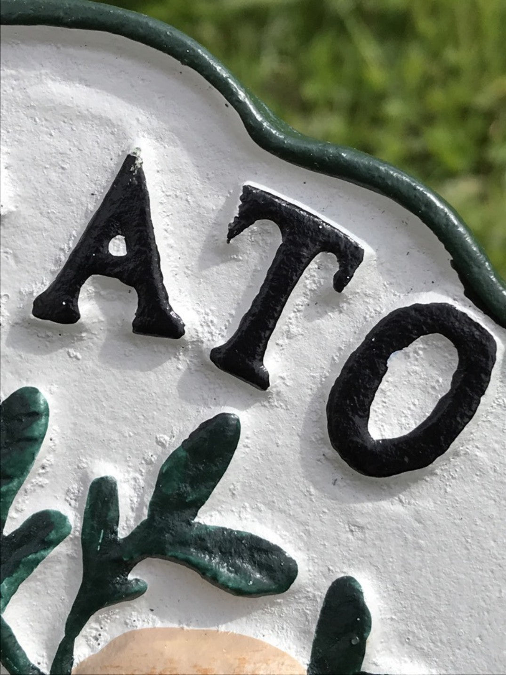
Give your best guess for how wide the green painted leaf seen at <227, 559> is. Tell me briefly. Around 0.7 centimeters, I'd say.
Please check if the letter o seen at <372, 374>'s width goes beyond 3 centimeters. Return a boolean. false
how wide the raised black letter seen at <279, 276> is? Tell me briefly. I'd say 1.4 centimeters.
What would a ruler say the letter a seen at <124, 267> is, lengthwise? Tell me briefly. About 2.0 centimeters, I think.
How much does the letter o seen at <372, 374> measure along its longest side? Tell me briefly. I'd put the letter o seen at <372, 374> at 2.1 centimeters.
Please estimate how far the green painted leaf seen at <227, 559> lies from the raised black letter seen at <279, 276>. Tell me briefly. Best guess: 3.2 centimeters.
